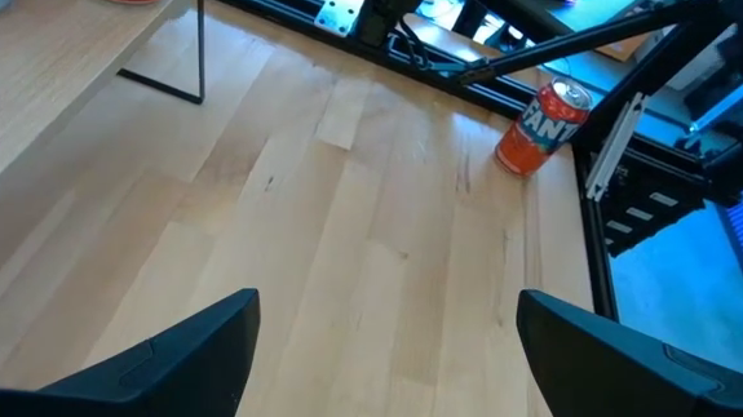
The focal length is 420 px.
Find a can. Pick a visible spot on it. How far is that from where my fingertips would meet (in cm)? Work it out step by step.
Where the fingertips would meet: at (387, 306), depth ≈ 11.0 cm
Can: at (544, 127), depth ≈ 50.0 cm
Ahead = object depth − fingertip depth = 50.0 − 11.0 = 39.0 cm
Right of the fingertips ≈ 22.5 cm
Down from the fingertips ≈ -14.6 cm
Distance = √(ahead² + right² + down²) = √(39.0² + 22.5² + (-14.6)²) = 47.3 cm
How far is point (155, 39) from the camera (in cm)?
51.5
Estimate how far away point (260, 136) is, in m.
0.48
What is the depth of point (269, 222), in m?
0.42
